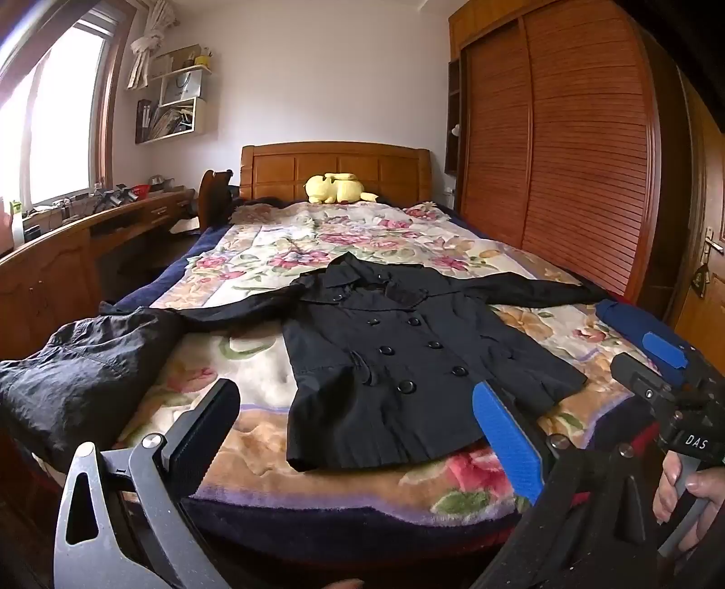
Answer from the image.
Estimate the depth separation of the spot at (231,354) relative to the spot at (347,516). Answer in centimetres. 24.0
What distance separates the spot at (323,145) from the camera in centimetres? 176.1
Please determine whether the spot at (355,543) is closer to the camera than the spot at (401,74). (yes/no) yes
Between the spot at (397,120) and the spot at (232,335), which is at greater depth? spot at (397,120)
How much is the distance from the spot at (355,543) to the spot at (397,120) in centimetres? 228.1
